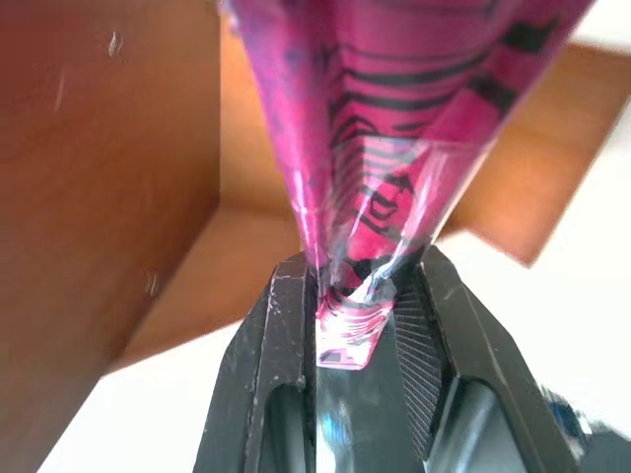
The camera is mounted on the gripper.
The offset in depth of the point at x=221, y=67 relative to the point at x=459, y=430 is 23 cm.
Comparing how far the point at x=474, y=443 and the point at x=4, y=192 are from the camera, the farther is the point at x=4, y=192.
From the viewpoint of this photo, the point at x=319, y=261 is 7 cm away.
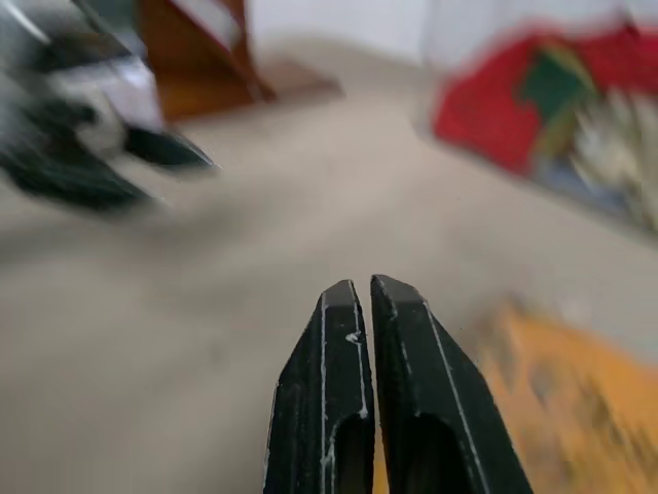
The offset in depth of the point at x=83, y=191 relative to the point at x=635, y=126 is -12 cm.
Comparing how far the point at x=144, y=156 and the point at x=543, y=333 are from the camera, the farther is the point at x=144, y=156.
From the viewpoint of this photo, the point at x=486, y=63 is 39 cm away.
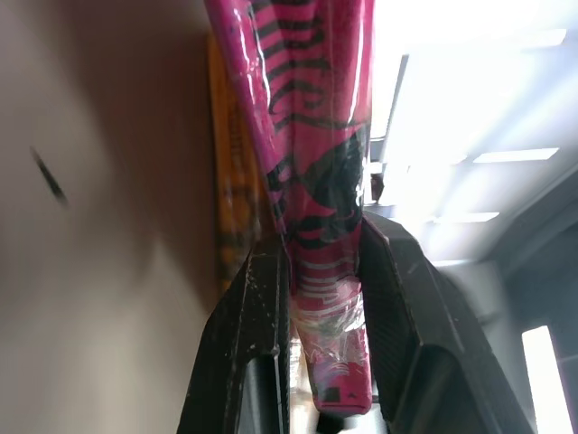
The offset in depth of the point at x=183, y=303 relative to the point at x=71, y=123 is 4 cm.
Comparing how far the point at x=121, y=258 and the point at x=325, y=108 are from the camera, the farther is the point at x=121, y=258.
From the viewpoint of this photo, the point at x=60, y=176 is 7 cm away.
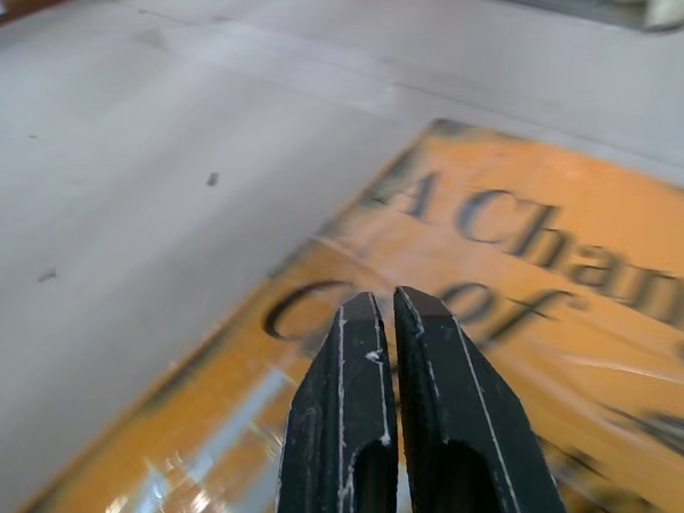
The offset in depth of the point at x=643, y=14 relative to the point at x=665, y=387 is 17 cm.
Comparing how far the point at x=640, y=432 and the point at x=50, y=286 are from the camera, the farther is the point at x=50, y=286.
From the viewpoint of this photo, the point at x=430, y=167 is 17 cm away.
